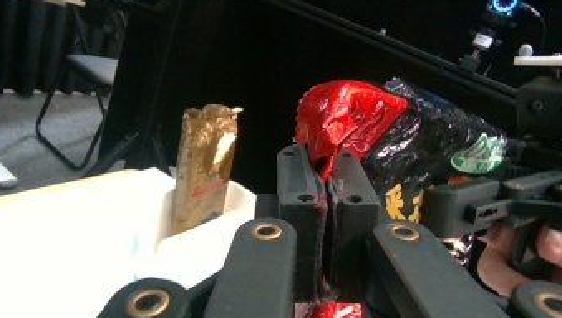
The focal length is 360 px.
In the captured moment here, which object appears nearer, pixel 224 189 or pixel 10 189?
pixel 224 189

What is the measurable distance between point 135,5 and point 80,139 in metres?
1.017

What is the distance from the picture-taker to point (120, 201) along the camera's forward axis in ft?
1.585

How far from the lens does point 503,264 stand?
0.740 ft

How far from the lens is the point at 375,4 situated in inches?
46.40

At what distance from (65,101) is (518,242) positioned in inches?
98.76

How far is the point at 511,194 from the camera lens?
16.7 cm

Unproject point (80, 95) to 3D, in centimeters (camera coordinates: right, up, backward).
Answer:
(-134.0, 42.6, -239.6)

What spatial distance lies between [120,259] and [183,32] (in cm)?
108.5

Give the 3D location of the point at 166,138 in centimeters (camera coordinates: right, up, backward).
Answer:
(-46.0, 8.3, -144.7)

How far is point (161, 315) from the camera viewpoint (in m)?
0.055

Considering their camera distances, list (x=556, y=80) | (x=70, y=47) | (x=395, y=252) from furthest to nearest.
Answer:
1. (x=70, y=47)
2. (x=556, y=80)
3. (x=395, y=252)

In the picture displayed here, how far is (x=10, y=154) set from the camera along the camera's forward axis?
1531 millimetres

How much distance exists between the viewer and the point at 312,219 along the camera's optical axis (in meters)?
0.080

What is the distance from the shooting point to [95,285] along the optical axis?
1.138 feet

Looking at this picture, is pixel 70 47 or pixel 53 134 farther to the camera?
pixel 70 47

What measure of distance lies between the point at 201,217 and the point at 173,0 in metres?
1.072

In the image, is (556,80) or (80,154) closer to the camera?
(556,80)

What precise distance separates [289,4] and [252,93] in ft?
1.010

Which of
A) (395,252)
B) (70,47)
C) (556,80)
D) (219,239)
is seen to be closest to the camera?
(395,252)

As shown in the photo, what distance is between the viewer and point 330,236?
0.276 feet

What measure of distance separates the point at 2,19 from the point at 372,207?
2393 millimetres

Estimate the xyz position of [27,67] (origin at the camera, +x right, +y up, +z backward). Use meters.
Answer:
(-1.430, 0.519, -2.019)
